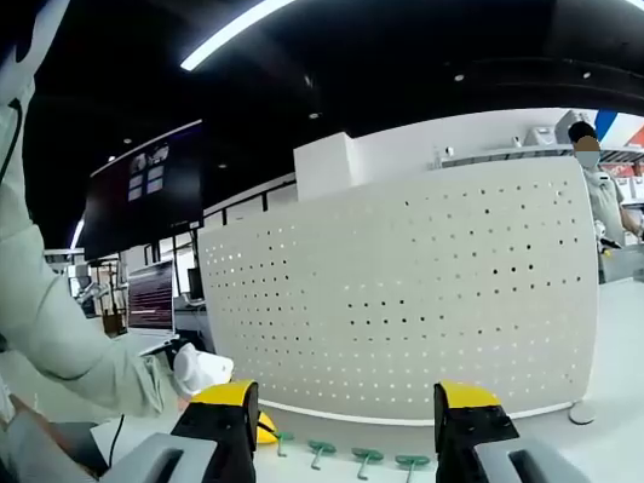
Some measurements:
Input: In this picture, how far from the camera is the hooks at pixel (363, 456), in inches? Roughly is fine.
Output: Around 10 inches.
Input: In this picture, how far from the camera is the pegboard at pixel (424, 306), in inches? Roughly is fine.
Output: Around 12 inches.
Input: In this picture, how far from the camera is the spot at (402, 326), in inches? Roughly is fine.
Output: Around 13 inches.
